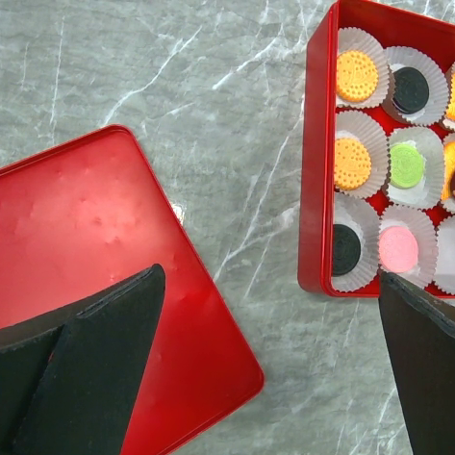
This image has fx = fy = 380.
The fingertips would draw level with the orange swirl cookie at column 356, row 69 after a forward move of 27 cm.
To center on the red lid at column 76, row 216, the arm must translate left.
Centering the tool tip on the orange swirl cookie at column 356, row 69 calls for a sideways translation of 7 cm to the right.
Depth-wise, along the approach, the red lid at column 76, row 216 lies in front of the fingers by 11 cm.
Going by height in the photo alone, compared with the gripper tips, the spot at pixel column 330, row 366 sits lower.
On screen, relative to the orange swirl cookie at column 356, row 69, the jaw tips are lower.
